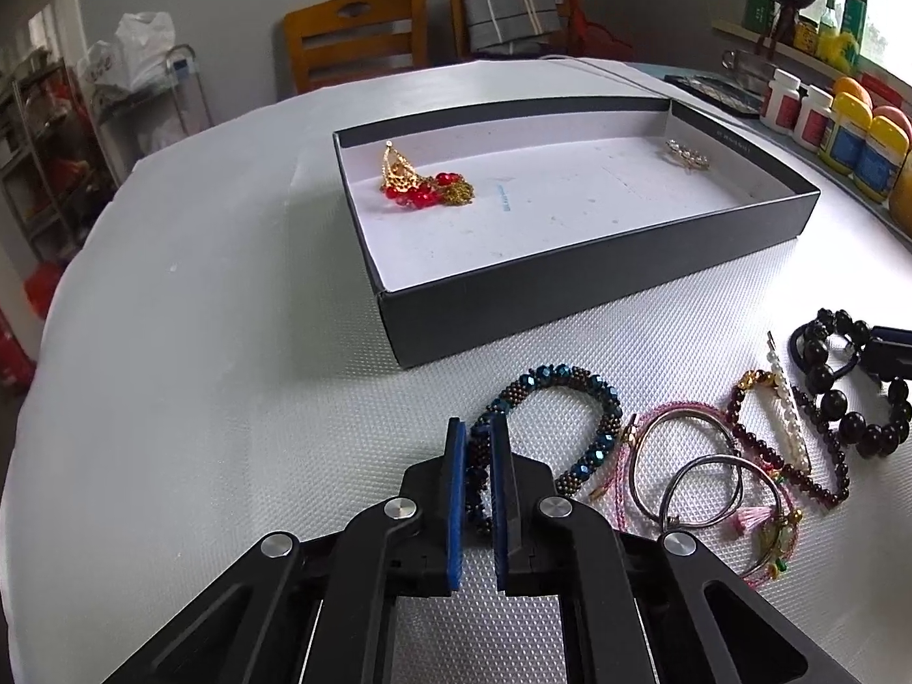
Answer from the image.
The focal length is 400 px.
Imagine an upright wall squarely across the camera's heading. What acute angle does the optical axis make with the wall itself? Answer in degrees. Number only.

39

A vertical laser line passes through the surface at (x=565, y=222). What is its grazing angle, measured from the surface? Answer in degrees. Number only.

89

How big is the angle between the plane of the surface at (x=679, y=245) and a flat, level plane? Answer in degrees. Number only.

87

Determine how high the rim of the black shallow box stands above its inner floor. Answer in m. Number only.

0.038

